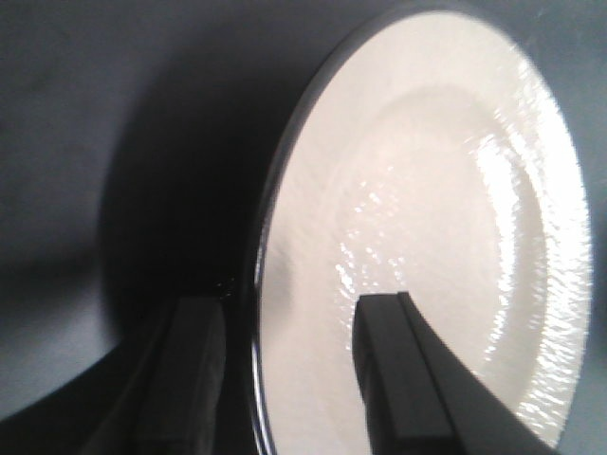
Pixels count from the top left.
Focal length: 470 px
Point 64,327 is at a depth of 12.8 cm.
Point 542,33 is at a depth of 33.8 cm.
Point 52,288 is at a depth of 12.6 cm.
Point 317,300 is at a depth of 15.2 cm.
Point 385,130 is at a depth of 18.3 cm.
Point 69,329 is at a depth of 12.8 cm.
